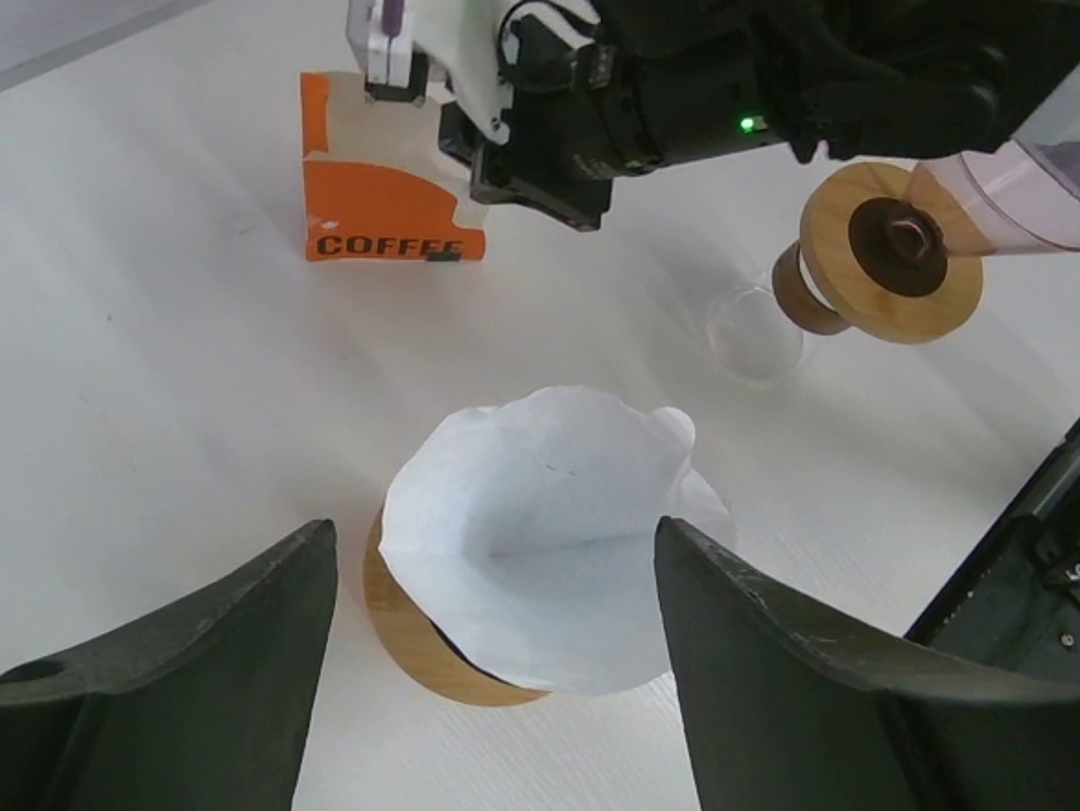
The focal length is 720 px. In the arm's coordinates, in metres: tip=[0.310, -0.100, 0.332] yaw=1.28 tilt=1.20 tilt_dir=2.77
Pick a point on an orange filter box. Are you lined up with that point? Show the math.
Orange filter box: at (384, 198)
Going straight down, the gripper lands at: (444, 587)
Offset right in the picture ≈ -0.026 m
Offset up in the picture ≈ 0.249 m
Picture right, in the arm's axes = (cos(yaw), sin(yaw)) = (cos(1.28), sin(1.28)) = (0.287, 0.958)
Picture up, in the arm's axes = (-sin(yaw), cos(yaw)) = (-0.958, 0.287)
Move = offset right × picture right + offset up × picture up = -0.026 × (0.287, 0.958) + 0.249 × (-0.958, 0.287) = (-0.246, 0.047) m
Target = tip + move = (0.310, -0.100) + (-0.246, 0.047) = (0.064, -0.053) m
Length of the move = √((-0.246)² + 0.047²) = 0.250 m
Lined up (within 0.02 m)? 0.250 ≥ 0.02, so no
